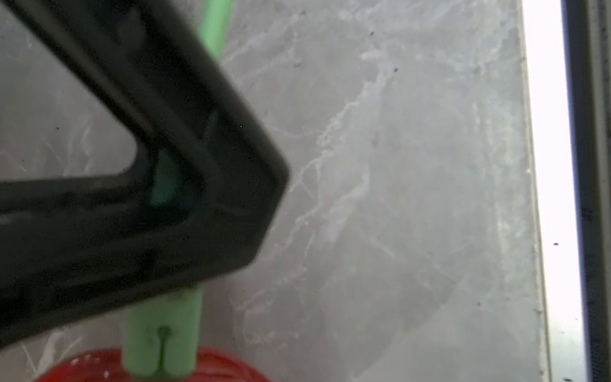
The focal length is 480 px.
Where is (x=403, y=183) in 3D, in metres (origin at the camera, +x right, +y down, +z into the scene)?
(0.025, -0.002, 0.151)

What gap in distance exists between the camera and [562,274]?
15.1 centimetres

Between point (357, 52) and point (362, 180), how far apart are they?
1.34 inches

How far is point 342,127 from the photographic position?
15.1 cm

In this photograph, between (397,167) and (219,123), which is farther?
(397,167)

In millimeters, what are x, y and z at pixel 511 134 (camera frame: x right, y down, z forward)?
(49, -13, 147)

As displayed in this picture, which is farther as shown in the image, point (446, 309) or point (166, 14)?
point (446, 309)

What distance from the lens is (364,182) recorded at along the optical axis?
15.2 centimetres

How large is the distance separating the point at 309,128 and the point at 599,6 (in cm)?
7.0

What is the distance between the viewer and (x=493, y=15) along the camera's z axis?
0.472 ft

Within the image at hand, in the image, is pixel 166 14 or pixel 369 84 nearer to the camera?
pixel 166 14

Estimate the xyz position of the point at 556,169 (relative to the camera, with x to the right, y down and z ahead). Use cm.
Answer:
(6.0, -0.5, 14.8)

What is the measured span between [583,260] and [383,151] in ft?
0.179

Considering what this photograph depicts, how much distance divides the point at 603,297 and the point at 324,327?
69mm

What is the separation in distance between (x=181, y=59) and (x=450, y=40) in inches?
4.41

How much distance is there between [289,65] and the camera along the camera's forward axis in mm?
150

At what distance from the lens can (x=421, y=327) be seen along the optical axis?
155 mm

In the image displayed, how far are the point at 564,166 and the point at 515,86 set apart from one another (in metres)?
0.023

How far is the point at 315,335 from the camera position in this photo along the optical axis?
15.9 centimetres

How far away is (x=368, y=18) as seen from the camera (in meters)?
0.147

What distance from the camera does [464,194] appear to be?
0.491ft
